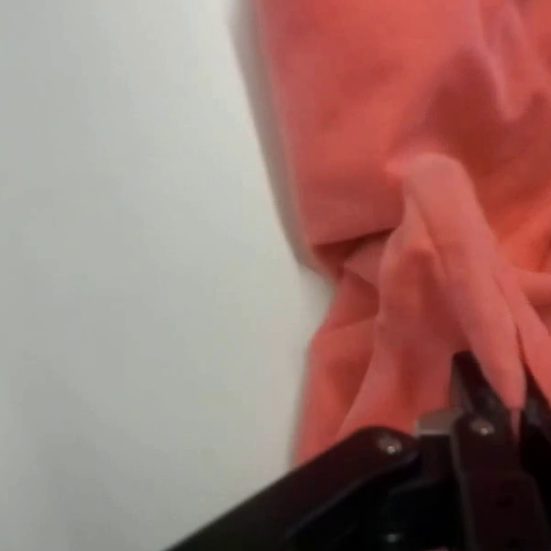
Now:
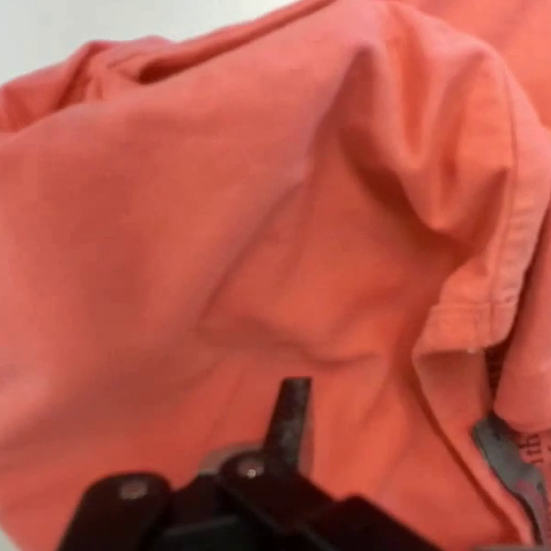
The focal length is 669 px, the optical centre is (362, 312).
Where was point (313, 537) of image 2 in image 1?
on the gripper
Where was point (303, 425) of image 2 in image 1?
on the gripper
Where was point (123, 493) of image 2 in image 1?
on the gripper
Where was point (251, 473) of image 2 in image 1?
on the gripper
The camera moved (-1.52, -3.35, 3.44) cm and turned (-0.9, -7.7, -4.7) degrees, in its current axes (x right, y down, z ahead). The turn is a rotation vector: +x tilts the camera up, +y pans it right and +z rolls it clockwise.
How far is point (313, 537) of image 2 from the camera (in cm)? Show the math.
In image 1: it moves with the camera, so can't triangulate
Depth ≈ 9.0 cm
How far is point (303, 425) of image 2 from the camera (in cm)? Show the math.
In image 1: it moves with the camera, so can't triangulate
Depth ≈ 13.2 cm
